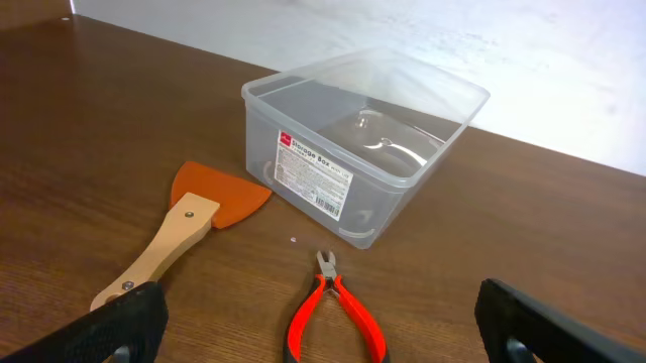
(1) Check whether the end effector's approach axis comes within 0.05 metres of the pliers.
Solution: No
